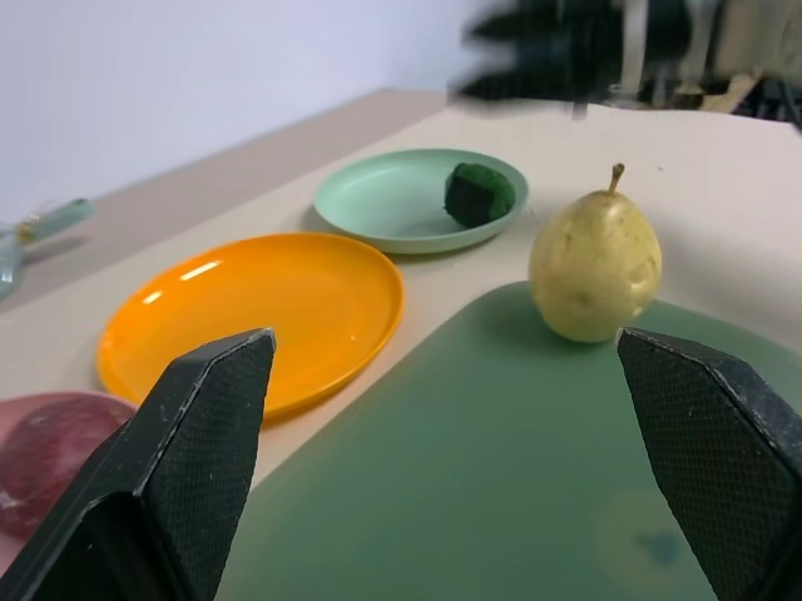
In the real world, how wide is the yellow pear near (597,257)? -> 7.3 cm
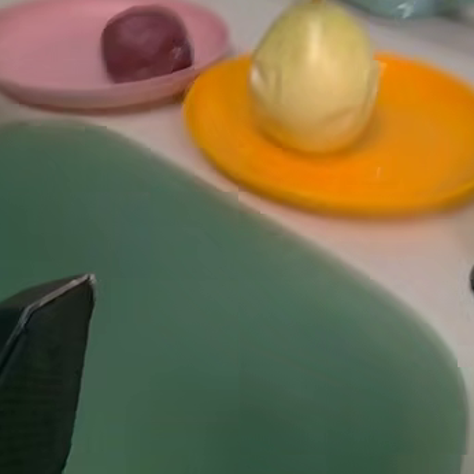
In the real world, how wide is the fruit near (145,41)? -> 5.8 cm
